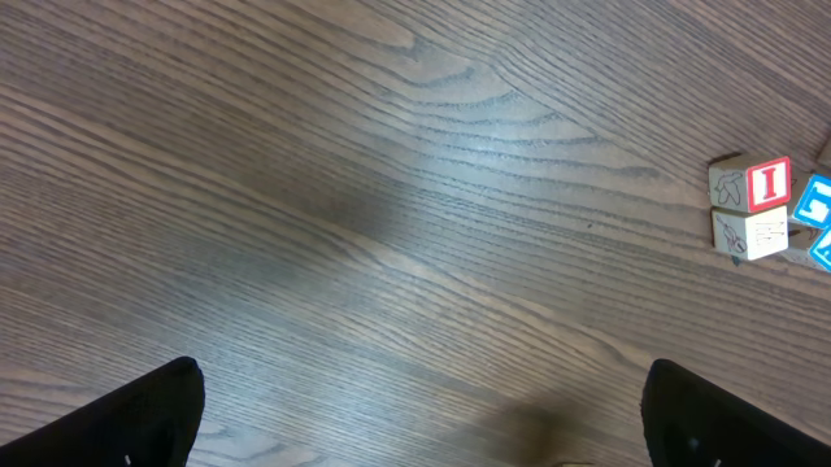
(1) The cream picture cube at <803, 235> sits toward which compass direction, west or east, if this photo was taken with the camera level and looking north?
[1] east [2] west
Solution: 1
(2) Which way should a virtual pan shift the view, left or right, so that the cream picture cube at <803, 235> drifts toward the edge?
[1] right [2] left
Solution: 2
(3) Which side of the photo is the cream-faced block at <748, 234> not on, left or right?
[1] left [2] right
Solution: 1
(4) If the gripper's shell got scuffed by the cream-faced block at <748, 234>, which side, left or right in the camera's view, would the scuff most likely be on?
[1] right [2] left
Solution: 1
